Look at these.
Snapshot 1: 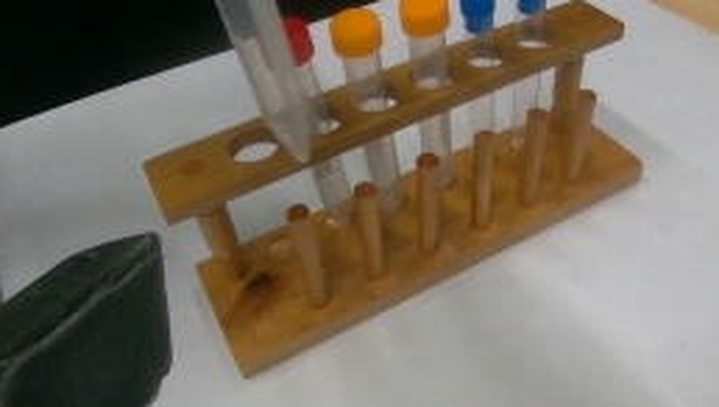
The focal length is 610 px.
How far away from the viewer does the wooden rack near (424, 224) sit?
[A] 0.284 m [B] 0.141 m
[A]
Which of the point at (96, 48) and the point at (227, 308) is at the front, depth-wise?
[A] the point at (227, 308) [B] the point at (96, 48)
[A]
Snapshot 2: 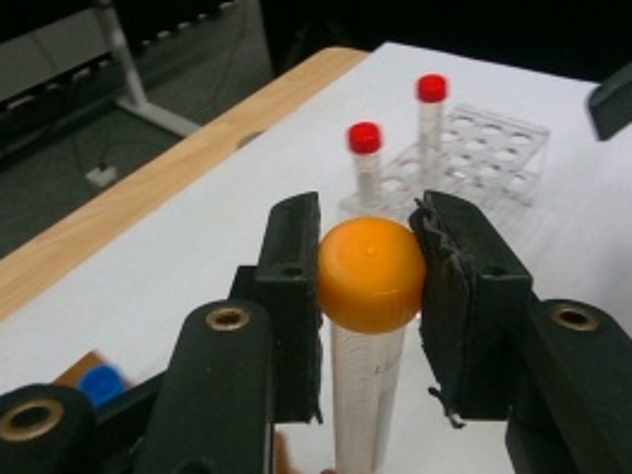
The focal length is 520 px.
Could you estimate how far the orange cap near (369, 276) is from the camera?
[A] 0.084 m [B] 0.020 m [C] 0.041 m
[A]
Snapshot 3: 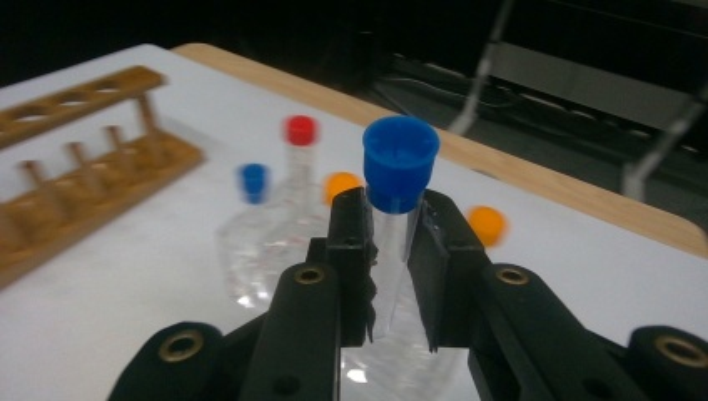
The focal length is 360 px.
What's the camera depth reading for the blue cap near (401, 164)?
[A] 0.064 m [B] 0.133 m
[A]
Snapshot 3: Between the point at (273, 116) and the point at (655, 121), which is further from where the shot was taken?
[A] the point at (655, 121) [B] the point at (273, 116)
[A]
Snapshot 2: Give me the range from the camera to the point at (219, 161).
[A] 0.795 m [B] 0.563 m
[B]
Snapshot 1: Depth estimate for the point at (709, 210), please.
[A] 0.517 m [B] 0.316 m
[B]
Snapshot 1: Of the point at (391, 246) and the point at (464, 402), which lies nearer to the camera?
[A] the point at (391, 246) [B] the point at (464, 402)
[B]
